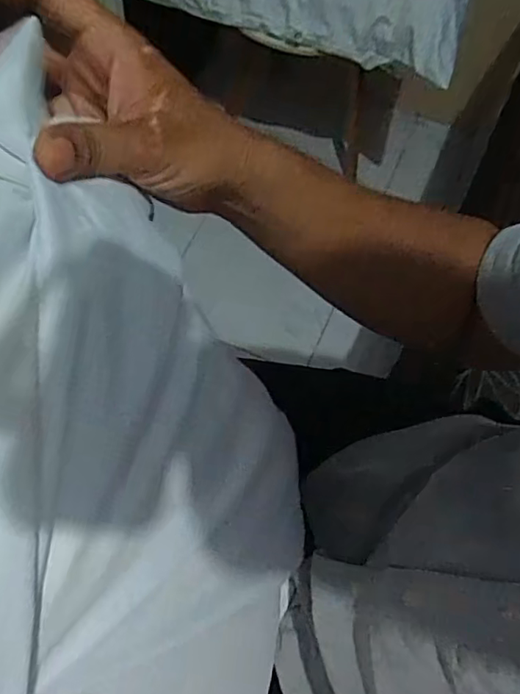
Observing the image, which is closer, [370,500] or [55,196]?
[55,196]

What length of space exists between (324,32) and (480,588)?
1012 mm

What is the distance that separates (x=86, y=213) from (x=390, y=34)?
3.198 feet

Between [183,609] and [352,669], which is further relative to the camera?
[352,669]

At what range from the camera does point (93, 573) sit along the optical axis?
195 millimetres

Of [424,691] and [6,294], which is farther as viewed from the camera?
[424,691]

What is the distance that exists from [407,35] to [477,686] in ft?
3.356

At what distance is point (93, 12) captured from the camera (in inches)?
10.79

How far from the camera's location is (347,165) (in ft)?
5.626

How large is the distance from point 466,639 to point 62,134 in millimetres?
341

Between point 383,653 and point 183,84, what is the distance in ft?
1.237

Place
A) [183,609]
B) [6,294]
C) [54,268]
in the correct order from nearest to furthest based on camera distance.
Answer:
1. [6,294]
2. [54,268]
3. [183,609]

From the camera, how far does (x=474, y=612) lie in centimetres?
32.8

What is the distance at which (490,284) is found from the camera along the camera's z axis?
1.348 feet

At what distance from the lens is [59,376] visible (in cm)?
18.9

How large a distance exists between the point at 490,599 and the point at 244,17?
1082 millimetres

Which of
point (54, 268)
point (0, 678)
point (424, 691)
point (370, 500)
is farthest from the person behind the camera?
point (370, 500)

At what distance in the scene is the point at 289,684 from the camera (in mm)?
503

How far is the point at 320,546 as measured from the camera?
1.687 feet

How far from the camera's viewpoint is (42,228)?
21.5 cm

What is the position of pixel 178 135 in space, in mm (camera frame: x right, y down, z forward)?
(-43, -105, 288)

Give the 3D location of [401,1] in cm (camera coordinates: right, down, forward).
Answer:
(22.0, -56.0, 101.3)

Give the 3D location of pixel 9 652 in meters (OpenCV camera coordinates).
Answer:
(-0.069, 0.084, 0.140)
